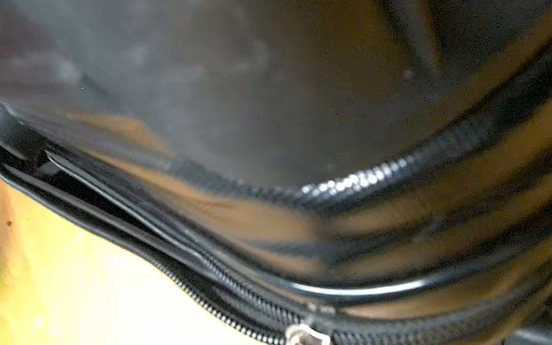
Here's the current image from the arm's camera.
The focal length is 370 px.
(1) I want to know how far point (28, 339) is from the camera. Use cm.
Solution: 30.2 cm.
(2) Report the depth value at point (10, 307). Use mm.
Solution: 339 mm.
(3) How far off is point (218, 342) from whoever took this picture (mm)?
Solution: 214 mm.
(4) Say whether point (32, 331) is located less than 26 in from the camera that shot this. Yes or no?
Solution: Yes.
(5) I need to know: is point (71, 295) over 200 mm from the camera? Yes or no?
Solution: Yes.
